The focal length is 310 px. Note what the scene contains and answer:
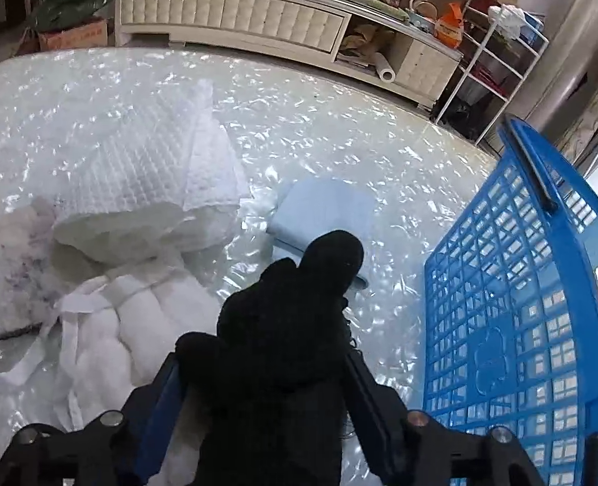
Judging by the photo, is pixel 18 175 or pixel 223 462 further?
pixel 18 175

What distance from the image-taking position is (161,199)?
0.136 metres

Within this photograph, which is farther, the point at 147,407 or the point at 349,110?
the point at 349,110

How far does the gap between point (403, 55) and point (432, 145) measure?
4.209ft

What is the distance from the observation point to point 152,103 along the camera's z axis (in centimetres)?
17.4

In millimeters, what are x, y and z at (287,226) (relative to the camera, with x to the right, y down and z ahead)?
(-7, -10, 193)

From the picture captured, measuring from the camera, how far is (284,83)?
33.2 cm

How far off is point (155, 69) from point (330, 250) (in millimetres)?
331

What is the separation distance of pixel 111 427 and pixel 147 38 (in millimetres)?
1814

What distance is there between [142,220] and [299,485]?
0.434 feet

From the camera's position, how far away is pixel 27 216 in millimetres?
156

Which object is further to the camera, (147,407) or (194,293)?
(194,293)

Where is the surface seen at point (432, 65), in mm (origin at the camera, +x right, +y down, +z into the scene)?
(677, -889, 1237)

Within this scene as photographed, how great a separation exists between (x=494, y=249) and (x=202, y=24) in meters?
1.556

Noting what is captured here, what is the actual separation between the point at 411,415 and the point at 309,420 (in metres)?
0.033

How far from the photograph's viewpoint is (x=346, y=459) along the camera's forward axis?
0.133m

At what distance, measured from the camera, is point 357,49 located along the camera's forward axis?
1377 mm

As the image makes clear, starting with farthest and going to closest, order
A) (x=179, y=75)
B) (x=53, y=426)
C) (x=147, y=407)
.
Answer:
(x=179, y=75) > (x=53, y=426) > (x=147, y=407)

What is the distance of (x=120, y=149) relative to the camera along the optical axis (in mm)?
151

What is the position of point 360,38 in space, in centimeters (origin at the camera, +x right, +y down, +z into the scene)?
(34.8, -107.0, 132.8)

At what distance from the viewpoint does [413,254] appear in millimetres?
230

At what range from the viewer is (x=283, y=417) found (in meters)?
0.085

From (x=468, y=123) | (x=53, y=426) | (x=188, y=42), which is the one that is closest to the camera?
(x=53, y=426)
